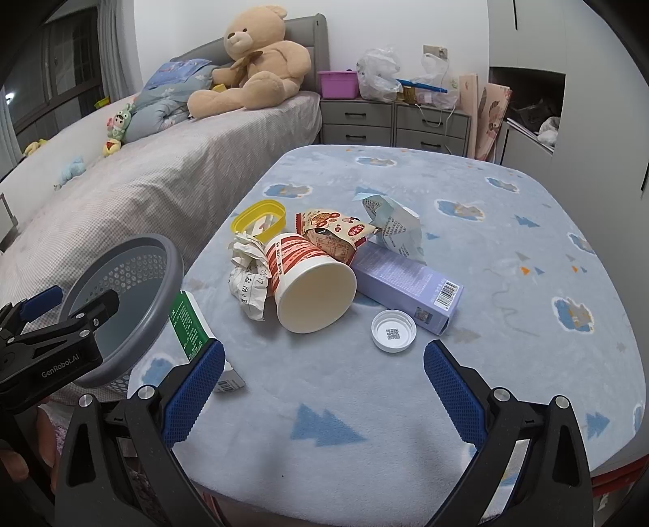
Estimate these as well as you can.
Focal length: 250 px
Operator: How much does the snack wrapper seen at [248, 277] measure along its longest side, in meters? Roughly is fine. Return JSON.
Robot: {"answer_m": 0.07}
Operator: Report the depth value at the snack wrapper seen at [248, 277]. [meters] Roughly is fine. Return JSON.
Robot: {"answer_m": 0.21}
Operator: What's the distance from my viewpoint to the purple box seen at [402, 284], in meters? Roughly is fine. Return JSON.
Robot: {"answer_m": 0.22}
